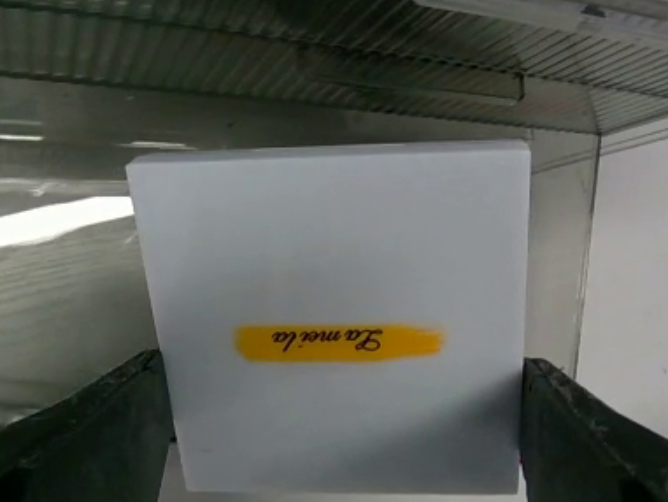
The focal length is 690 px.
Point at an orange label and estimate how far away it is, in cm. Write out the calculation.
Location: (370, 341)
Endpoints: (235, 344), (442, 344)
Apparent size = 442 - 235 = 207 px
Actual size ≈ 4.1 cm
Depth = focal length × actual size / apparent size = 690 × 4.1 / 207 = 13.7 cm
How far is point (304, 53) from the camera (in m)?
0.177
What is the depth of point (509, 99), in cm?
21.0
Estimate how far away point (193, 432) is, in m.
0.146
